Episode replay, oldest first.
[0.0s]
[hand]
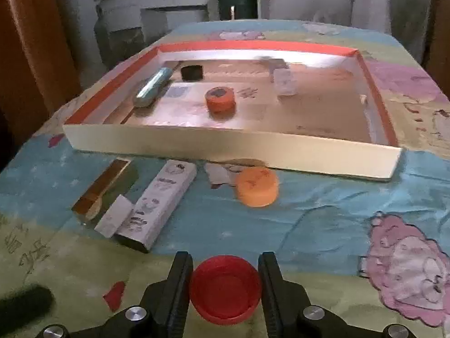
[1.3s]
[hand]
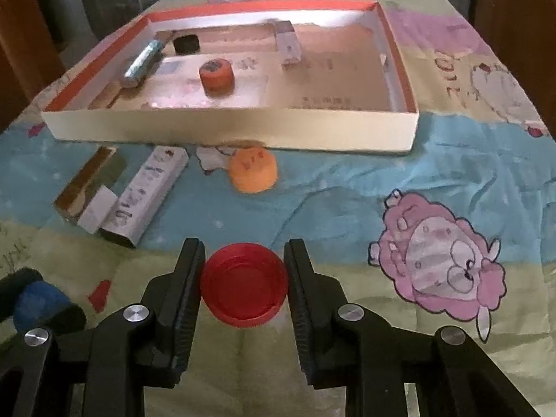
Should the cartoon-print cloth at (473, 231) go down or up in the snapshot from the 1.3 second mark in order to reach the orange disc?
Up
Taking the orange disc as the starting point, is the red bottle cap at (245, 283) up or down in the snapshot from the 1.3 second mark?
Down
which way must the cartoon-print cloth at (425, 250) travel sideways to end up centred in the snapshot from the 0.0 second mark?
Left
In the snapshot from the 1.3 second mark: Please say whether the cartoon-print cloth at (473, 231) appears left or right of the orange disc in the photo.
Right
